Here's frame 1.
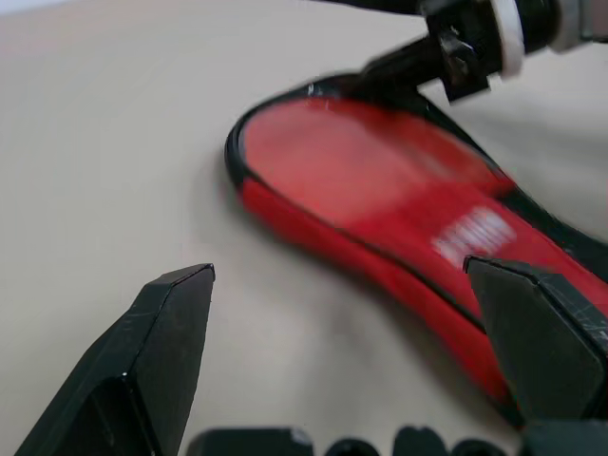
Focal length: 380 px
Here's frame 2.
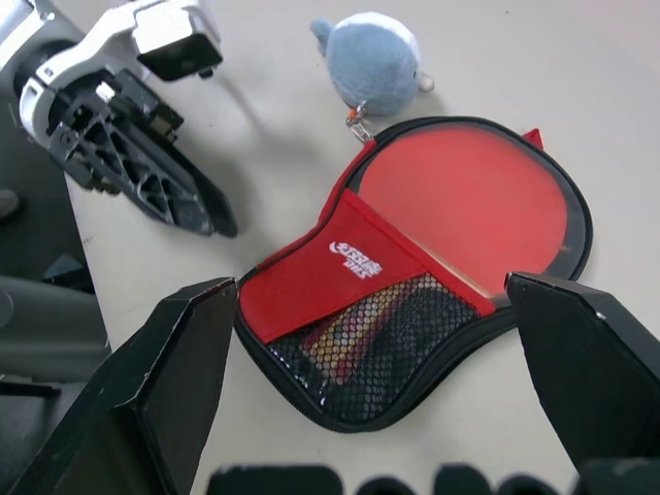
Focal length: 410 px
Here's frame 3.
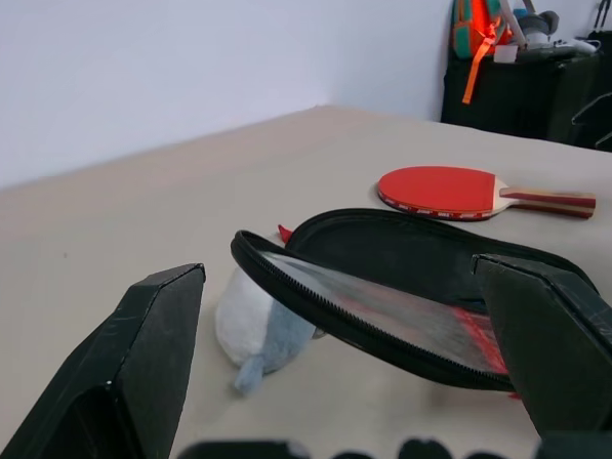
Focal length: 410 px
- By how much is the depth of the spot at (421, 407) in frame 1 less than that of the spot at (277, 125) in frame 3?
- 25.2 inches
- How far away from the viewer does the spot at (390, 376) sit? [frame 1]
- 5.6 inches
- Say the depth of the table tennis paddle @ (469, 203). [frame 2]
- 11.7 inches
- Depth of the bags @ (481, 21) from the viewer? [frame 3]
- 39.6 inches
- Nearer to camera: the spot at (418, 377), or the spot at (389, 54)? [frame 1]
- the spot at (418, 377)
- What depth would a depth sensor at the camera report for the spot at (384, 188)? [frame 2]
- 11.5 inches
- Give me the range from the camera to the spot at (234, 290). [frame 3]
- 9.8 inches
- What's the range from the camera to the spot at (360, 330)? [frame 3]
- 5.5 inches
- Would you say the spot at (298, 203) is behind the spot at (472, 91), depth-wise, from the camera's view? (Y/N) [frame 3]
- N
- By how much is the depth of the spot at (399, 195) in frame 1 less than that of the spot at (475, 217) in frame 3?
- 8.4 inches
